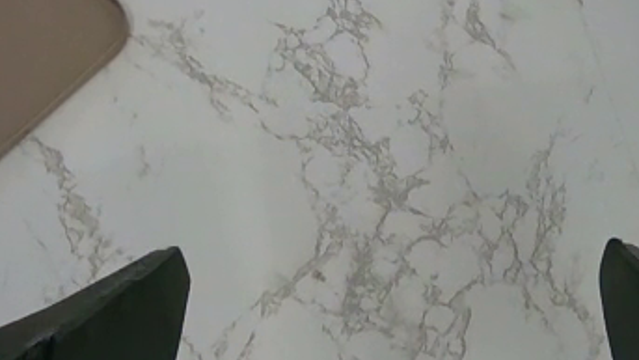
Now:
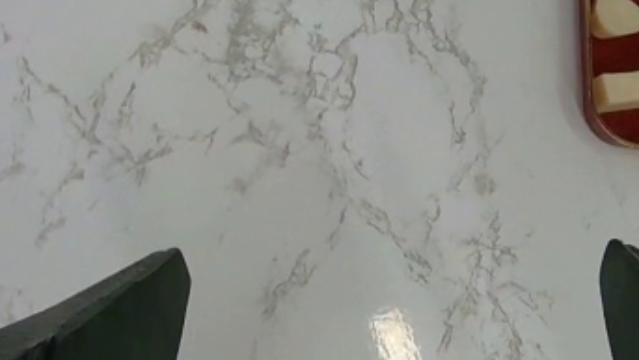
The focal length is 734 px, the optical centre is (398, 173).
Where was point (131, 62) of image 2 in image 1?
[253, 311]
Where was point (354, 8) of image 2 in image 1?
[473, 257]
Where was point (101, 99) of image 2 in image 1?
[222, 348]
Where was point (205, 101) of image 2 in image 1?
[318, 354]
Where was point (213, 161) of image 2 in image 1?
out of view
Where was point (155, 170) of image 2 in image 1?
out of view
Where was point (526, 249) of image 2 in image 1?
out of view
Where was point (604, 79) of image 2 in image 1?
out of view
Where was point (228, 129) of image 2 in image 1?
out of view
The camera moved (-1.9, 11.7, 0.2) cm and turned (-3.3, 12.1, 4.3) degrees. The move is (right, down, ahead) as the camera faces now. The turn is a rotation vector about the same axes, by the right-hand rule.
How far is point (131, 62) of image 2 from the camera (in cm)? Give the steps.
In image 1: (253, 311)
Lens distortion: small
Without the rotation = (253, 311) rotated by (3.3, -12.1, -4.3) degrees = (95, 292)
Shift in y = 292 - 62 = 230 px
Pixels from centre = 292 - 173 = 119 px
Depth = (focal length * move down - pixels from centre * move ahead) / shift = (734 * 11.7 - 119 * 0.2) / 230 = (8587.8 - 23.8) / 230 = 8564 / 230 = 37.2 cm
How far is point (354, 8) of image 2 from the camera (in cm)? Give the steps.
In image 1: (473, 257)
Lens distortion: small
Without the rotation = (473, 257) rotated by (3.3, -12.1, -4.3) degrees = (322, 214)
Shift in y = 214 - 8 = 206 px
Pixels from centre = 214 - 173 = 41 px
Depth = (focal length * move down - pixels from centre * move ahead) / shift = (734 * 11.7 - 41 * 0.2) / 206 = (8587.8 - 8.2) / 206 = 8579.6 / 206 = 41.6 cm
